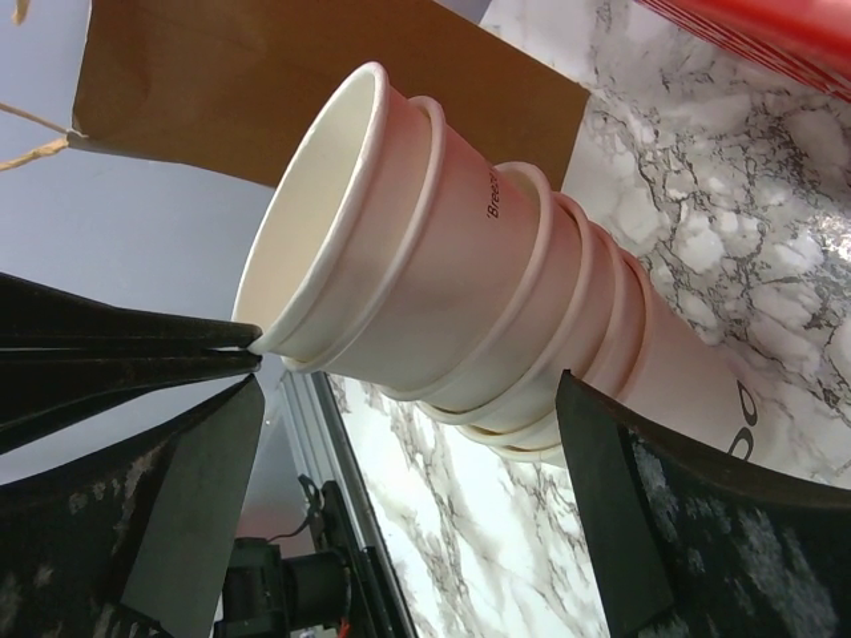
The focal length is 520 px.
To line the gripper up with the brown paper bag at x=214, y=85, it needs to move 0.084 metres left.
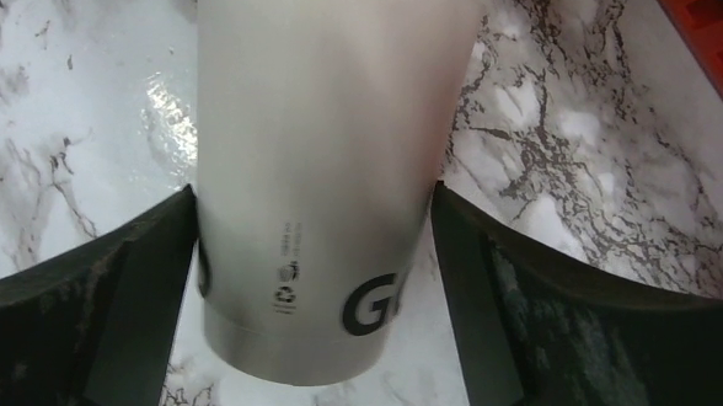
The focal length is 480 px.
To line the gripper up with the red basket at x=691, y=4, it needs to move 0.120 metres right.
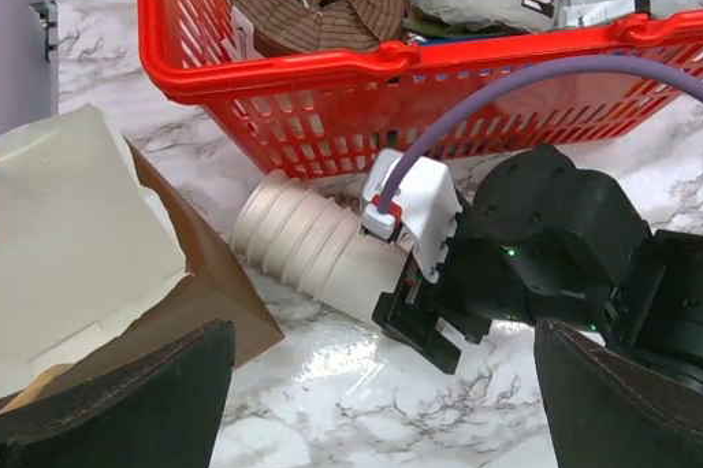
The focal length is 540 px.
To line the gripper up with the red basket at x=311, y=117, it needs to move 0.063 metres left.
